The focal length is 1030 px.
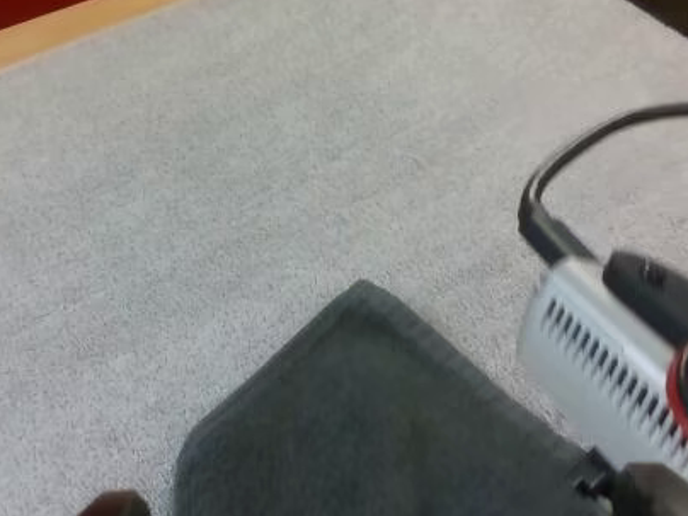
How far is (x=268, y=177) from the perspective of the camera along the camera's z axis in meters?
0.614

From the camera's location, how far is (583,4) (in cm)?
75.4

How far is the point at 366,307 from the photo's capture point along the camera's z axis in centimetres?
54.9

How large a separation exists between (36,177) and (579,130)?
336 millimetres

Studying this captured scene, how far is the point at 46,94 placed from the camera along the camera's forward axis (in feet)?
2.112

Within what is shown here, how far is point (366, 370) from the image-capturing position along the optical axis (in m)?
0.521

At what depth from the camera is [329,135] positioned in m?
0.644

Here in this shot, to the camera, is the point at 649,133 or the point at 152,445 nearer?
the point at 152,445

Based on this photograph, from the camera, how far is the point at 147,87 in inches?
25.90

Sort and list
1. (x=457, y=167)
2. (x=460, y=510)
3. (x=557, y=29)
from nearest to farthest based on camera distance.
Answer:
(x=460, y=510) < (x=457, y=167) < (x=557, y=29)

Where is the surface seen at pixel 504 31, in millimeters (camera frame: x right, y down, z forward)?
(112, -158, 733)

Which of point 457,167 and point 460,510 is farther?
point 457,167

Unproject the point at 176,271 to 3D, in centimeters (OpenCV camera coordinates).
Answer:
(-9.1, 0.7, 55.9)

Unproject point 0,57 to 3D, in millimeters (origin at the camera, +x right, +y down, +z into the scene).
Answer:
(-217, -127, 661)

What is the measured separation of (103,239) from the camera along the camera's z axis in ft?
1.869

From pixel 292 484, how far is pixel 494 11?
413 mm

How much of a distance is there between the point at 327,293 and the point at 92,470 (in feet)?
0.515

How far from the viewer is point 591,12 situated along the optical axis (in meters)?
0.748

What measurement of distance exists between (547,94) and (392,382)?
0.266m

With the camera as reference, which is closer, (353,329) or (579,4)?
(353,329)

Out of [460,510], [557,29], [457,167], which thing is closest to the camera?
[460,510]

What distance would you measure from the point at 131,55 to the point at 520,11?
277 mm

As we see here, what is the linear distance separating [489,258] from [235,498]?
0.208m
